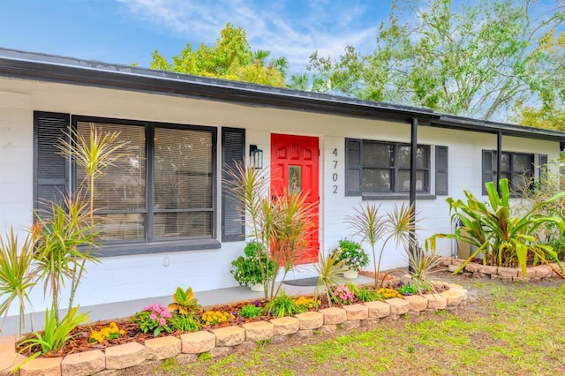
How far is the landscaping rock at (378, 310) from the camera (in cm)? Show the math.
Endpoints: (364, 305), (389, 305)
Physical size ≈ 25.1 cm
Size in the image = 389 − 364 = 25 px
Focal length ≈ 380 px
Distance = focal length × physical size / size in the image = 380 × 25.1 / 25 = 381.5 cm
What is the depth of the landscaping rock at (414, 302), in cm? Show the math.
Endpoints: (404, 299), (427, 299)
Physical size ≈ 24.3 cm
Size in the image = 427 − 404 = 23 px
Distance = focal length × physical size / size in the image = 380 × 24.3 / 23 = 401.5 cm
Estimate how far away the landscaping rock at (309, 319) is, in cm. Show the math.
Endpoints: (295, 316), (323, 316)
Physical size ≈ 26.3 cm
Size in the image = 323 − 295 = 28 px
Distance = focal length × physical size / size in the image = 380 × 26.3 / 28 = 356.9 cm
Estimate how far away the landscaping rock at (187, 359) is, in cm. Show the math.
Endpoints: (176, 359), (197, 359)
Physical size ≈ 16.6 cm
Size in the image = 197 − 176 = 21 px
Distance = focal length × physical size / size in the image = 380 × 16.6 / 21 = 300.4 cm
